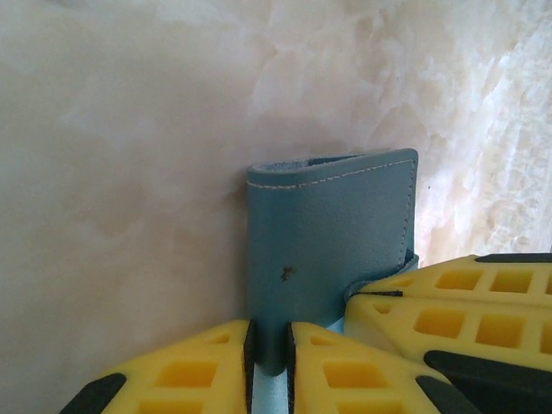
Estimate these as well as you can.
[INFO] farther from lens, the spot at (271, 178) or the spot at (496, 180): the spot at (496, 180)
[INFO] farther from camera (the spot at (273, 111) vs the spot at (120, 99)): the spot at (273, 111)
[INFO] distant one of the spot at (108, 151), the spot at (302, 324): the spot at (302, 324)
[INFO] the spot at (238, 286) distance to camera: 10 cm
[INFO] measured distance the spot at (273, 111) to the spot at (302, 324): 5 cm
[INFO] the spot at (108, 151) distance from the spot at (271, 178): 3 cm
